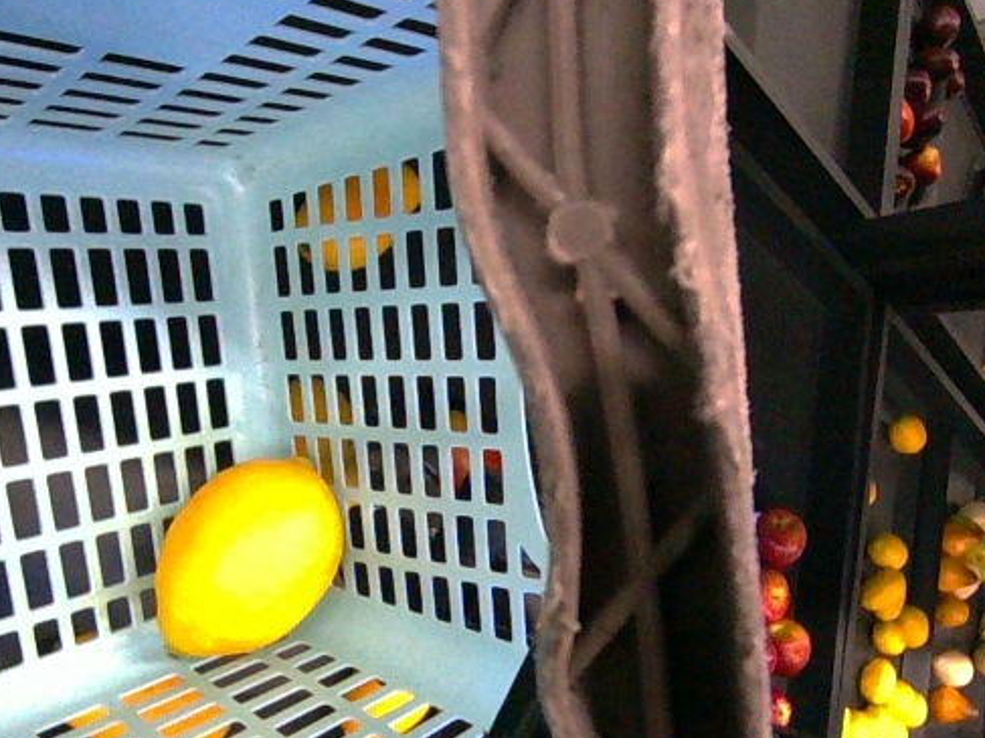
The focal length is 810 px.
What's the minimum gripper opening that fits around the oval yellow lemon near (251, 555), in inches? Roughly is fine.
Approx. 3 inches
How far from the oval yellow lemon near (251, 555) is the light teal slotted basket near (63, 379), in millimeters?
Approx. 92 millimeters
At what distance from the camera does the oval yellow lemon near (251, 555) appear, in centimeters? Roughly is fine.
Approx. 31 centimeters
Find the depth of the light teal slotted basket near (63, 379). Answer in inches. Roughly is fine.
Approx. 11 inches
